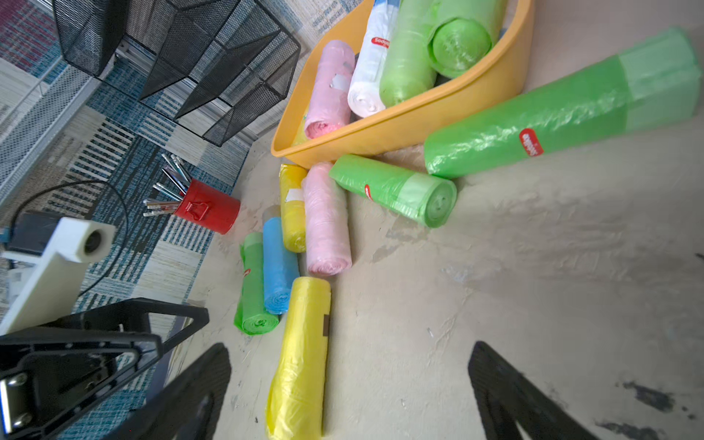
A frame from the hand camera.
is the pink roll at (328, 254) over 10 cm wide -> no
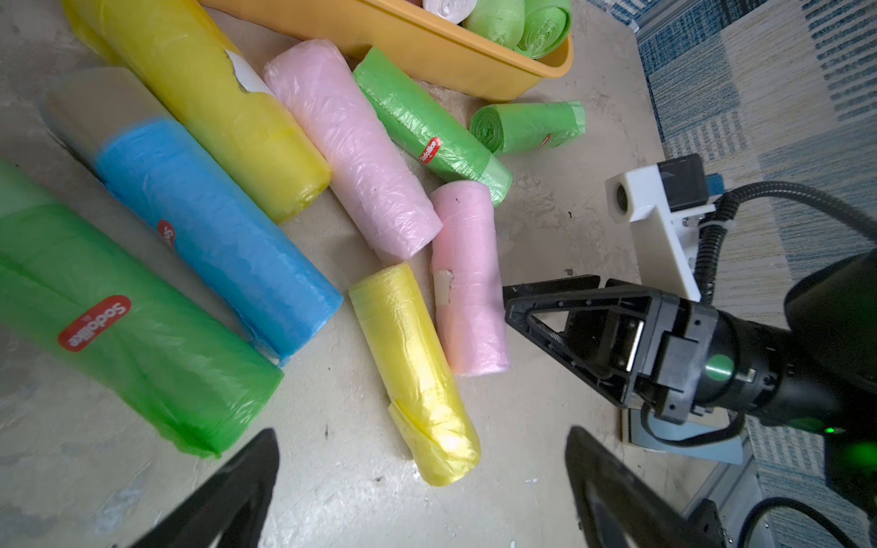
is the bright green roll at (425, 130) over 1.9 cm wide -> yes
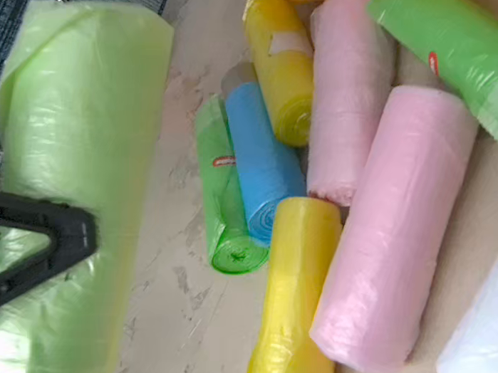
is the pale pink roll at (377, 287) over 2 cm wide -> yes
